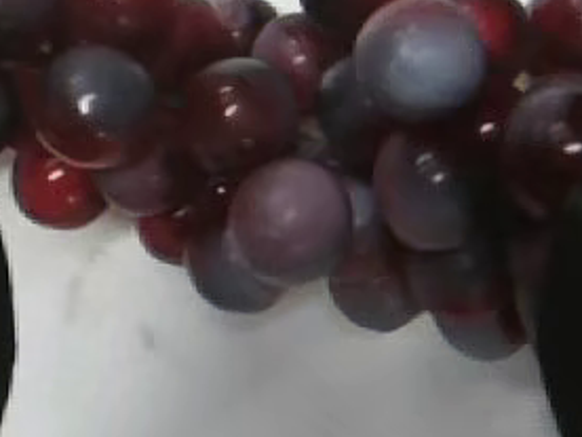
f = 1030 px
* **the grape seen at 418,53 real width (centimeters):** 1.6
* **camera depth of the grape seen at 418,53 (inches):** 5.1
